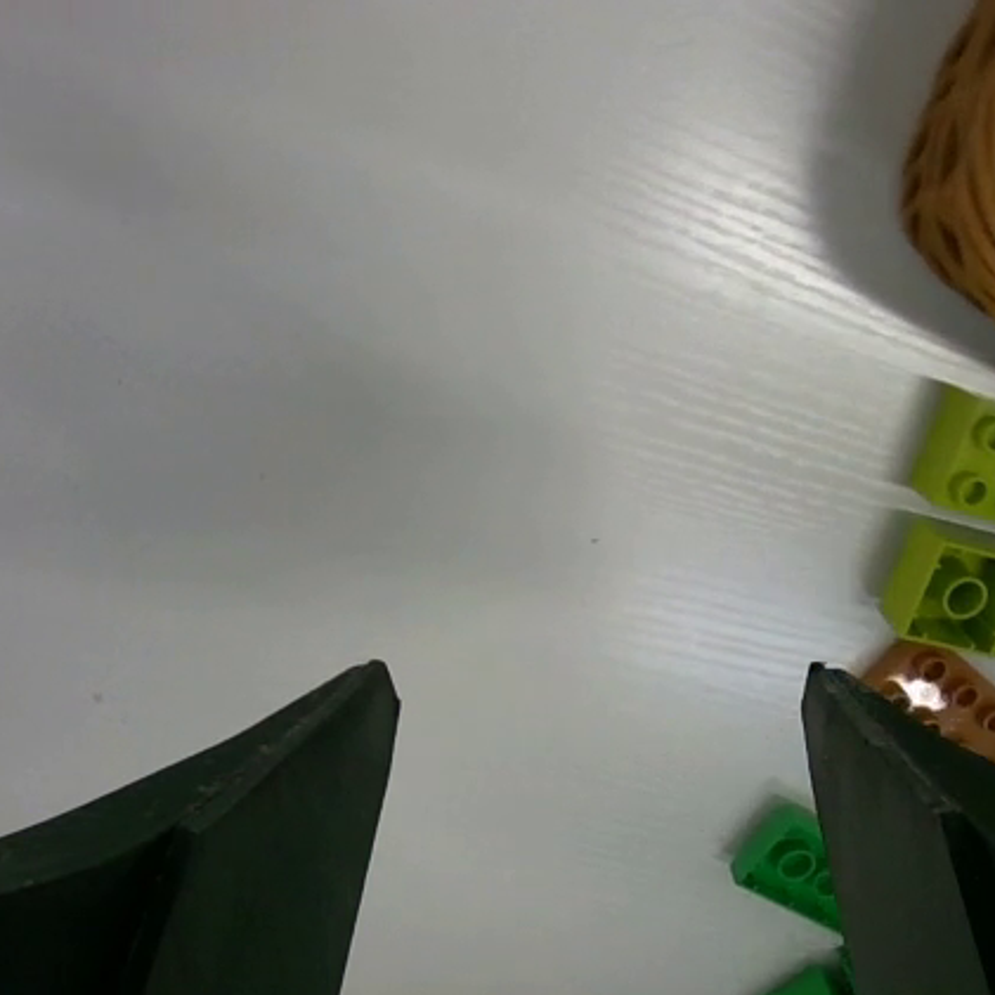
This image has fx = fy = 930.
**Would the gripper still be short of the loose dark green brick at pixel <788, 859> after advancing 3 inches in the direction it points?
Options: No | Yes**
No

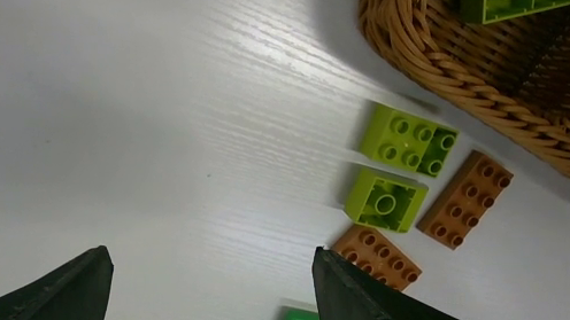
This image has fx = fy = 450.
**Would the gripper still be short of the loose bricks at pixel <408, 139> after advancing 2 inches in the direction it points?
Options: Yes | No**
Yes

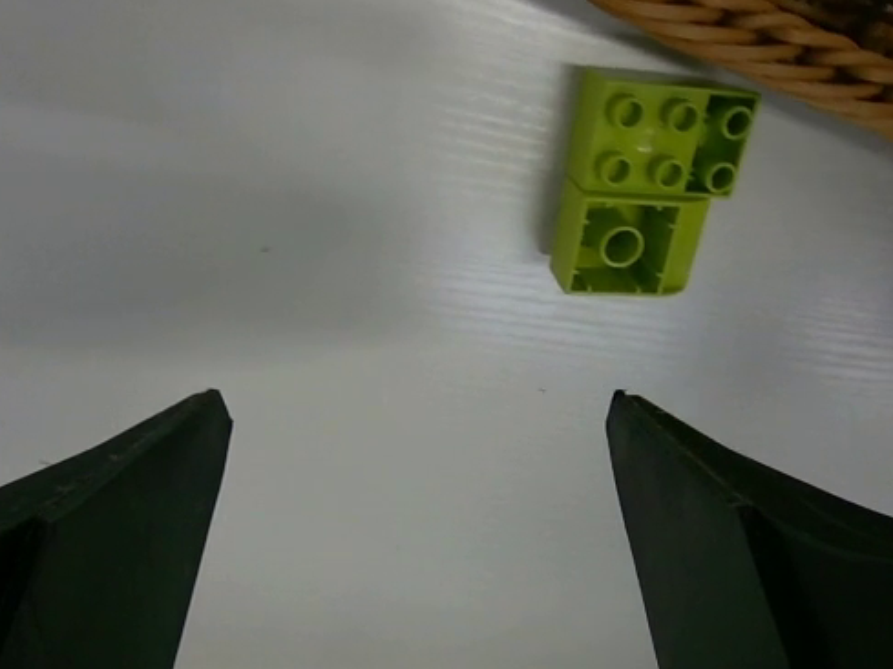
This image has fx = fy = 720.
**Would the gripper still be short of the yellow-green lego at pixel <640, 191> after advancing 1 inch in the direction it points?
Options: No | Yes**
Yes

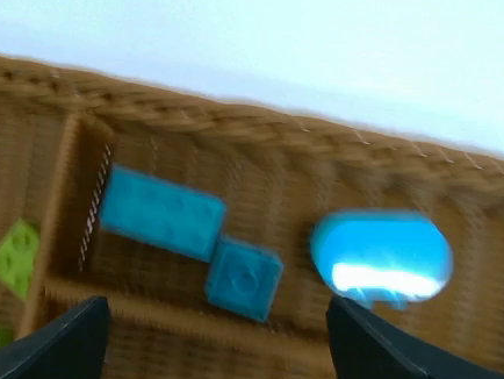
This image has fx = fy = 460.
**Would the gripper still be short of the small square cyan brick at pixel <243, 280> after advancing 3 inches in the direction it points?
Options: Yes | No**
No

